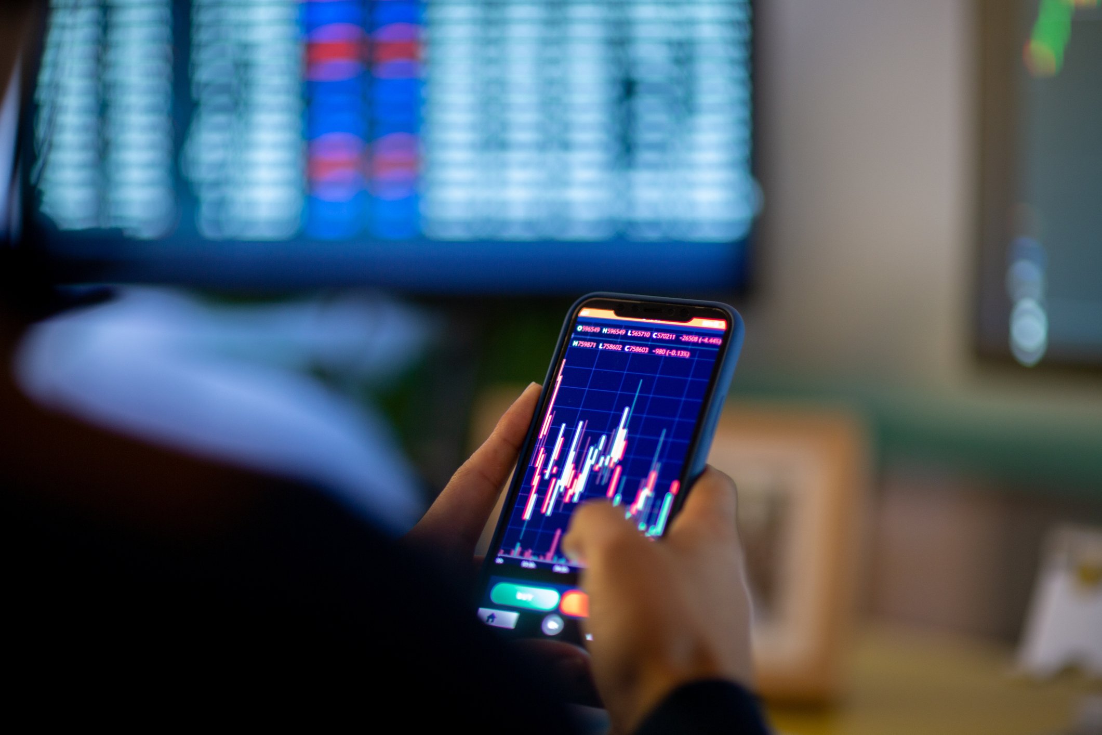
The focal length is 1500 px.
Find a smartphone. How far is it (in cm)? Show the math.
Position in the image: (605, 445)
Opposite edges: (503, 630), (688, 303)
Span in the image = √((688 - 503)² + (630 - 303)²) = 376 px
True span ≈ 17.3 cm
Distance = focal length · true span / span in the image = 1500 · 17.3 / 376 = 69.0 cm
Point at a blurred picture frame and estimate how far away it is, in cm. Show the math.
Position in the image: (797, 537)
Opposite edges: (790, 407), (808, 702)
Span in the image = √((808 - 790)² + (702 - 407)²) = 296 px
True span ≈ 20.9 cm
Distance = focal length · true span / span in the image = 1500 · 20.9 / 296 = 105.9 cm
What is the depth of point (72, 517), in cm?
51.4
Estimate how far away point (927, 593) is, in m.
1.201
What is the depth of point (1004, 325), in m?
1.063
